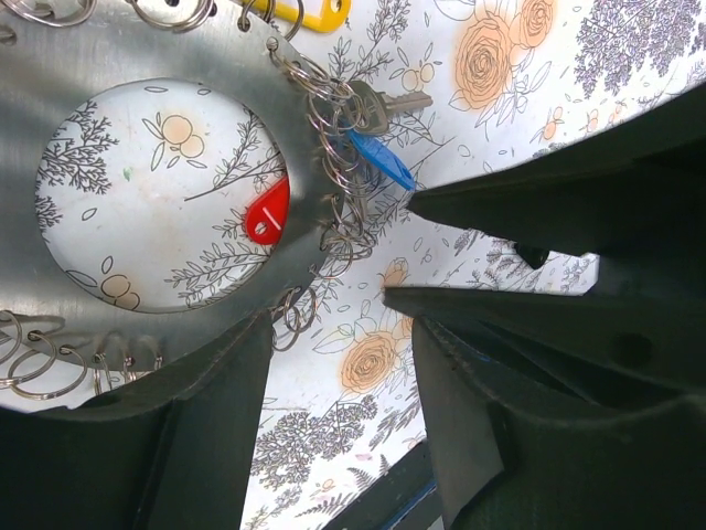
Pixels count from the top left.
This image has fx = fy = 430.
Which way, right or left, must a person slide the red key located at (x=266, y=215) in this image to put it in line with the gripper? right
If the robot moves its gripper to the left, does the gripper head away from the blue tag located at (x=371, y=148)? yes
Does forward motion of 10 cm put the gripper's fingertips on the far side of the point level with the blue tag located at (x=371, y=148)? yes
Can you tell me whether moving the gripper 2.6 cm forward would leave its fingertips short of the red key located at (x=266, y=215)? yes
